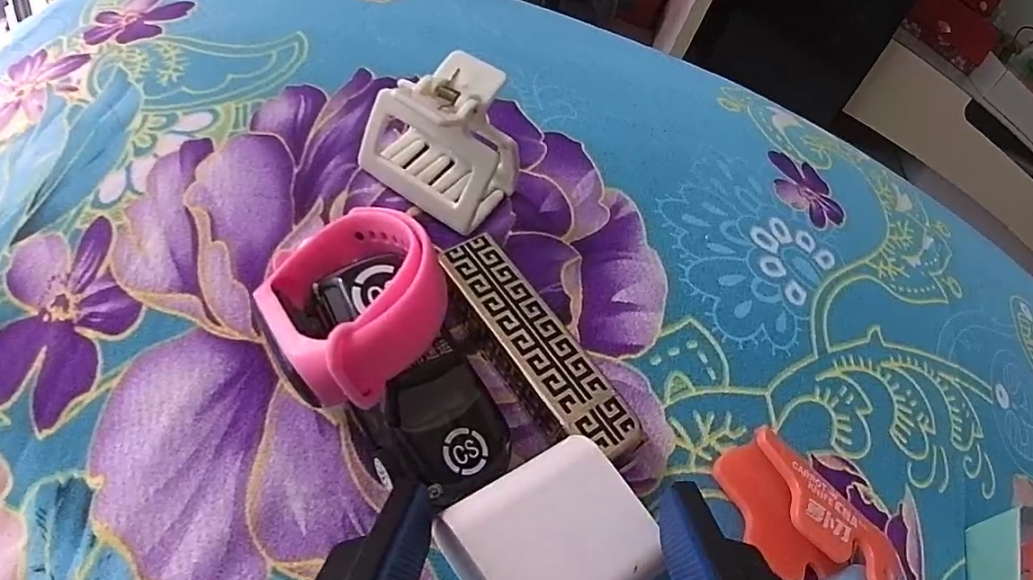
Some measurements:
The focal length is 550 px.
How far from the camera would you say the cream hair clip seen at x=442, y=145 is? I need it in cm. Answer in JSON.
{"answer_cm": 17.2}
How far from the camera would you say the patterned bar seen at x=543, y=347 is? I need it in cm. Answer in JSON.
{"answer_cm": 15.6}
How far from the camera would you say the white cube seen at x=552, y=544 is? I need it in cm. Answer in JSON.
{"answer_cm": 11.8}
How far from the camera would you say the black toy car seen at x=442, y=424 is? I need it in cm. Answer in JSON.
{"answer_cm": 13.0}
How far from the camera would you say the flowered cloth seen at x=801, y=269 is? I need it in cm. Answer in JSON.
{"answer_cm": 21.5}
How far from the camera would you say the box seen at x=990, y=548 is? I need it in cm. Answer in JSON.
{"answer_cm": 15.9}
